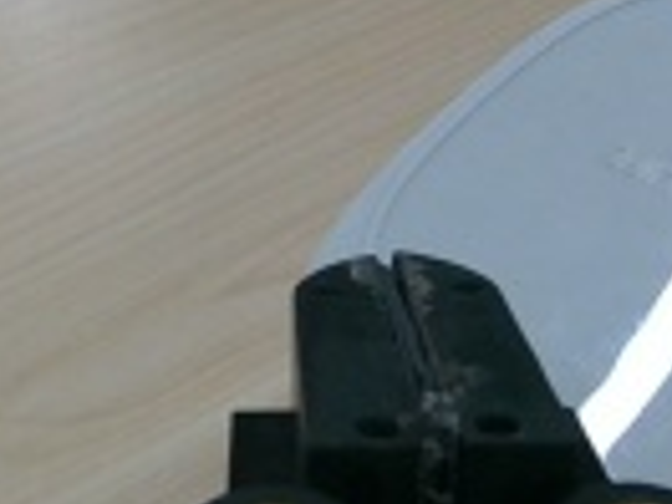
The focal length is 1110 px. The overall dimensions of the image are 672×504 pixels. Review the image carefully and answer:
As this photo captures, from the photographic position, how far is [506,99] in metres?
0.153

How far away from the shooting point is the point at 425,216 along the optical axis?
0.452 feet

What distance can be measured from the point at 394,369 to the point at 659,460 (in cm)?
2.7

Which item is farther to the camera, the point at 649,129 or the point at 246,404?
the point at 246,404

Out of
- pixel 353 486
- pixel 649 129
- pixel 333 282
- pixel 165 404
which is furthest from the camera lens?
pixel 165 404

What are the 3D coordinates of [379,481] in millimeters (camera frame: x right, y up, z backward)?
(3, -16, -79)

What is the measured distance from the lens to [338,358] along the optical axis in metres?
0.094

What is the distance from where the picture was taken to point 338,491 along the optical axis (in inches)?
3.11

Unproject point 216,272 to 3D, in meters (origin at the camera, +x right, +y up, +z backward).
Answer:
(-0.035, -0.006, -0.320)

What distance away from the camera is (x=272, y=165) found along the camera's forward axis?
0.368 m

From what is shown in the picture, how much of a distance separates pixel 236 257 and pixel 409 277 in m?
0.211

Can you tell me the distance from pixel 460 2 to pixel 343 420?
41.6 cm

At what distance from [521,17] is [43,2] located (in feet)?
0.661

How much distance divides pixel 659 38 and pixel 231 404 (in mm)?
155

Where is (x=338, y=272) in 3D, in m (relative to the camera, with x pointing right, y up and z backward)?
(0.000, -0.002, -0.124)

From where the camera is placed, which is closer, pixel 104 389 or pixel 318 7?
pixel 104 389

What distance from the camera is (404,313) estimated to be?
0.347 ft

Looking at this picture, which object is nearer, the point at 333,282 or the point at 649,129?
the point at 333,282

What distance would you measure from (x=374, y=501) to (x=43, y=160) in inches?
12.09

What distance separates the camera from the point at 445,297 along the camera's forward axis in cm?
10.9

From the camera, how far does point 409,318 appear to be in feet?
0.337

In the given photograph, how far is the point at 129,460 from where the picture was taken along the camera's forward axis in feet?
0.851

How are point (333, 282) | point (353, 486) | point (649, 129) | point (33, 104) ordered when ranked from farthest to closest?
point (33, 104) > point (649, 129) > point (333, 282) > point (353, 486)
